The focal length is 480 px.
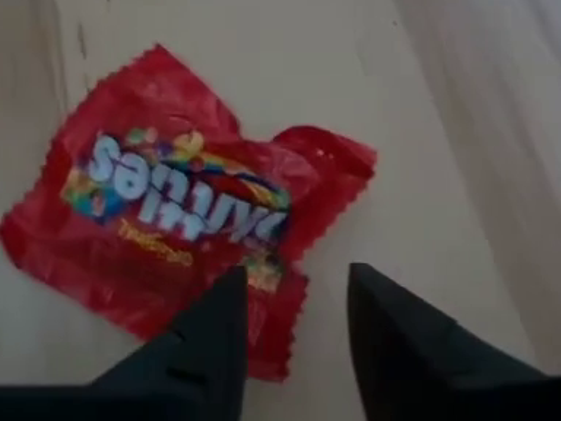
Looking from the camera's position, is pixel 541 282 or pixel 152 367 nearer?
pixel 152 367

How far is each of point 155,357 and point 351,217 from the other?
0.087 meters

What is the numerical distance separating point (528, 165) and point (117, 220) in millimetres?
125

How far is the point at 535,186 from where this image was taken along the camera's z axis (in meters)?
0.153

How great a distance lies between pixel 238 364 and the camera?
0.083 meters

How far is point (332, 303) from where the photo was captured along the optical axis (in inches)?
5.19

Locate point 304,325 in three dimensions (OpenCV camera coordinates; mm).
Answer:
(6, 31, 129)

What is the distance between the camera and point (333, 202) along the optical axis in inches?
4.58

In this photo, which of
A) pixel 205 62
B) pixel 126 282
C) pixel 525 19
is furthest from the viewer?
pixel 525 19

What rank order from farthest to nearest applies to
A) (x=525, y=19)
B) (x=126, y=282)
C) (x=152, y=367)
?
1. (x=525, y=19)
2. (x=126, y=282)
3. (x=152, y=367)

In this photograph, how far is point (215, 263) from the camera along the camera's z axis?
0.360ft

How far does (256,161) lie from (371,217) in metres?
0.045

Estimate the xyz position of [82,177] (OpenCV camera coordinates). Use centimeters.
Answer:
(-4.8, -0.8, 11.0)

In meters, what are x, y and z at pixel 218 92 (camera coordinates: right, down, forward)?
(-0.019, -0.036, 0.142)

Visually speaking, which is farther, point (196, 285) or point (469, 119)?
point (469, 119)

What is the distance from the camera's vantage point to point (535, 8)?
0.563 ft

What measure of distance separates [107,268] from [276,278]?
0.040m

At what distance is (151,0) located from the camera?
0.146 metres

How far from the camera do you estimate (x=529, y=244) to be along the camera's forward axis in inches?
5.80

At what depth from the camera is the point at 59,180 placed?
0.110 m

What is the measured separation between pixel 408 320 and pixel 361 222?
0.210 feet

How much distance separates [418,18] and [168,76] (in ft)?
0.304

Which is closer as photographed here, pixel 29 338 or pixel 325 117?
pixel 29 338
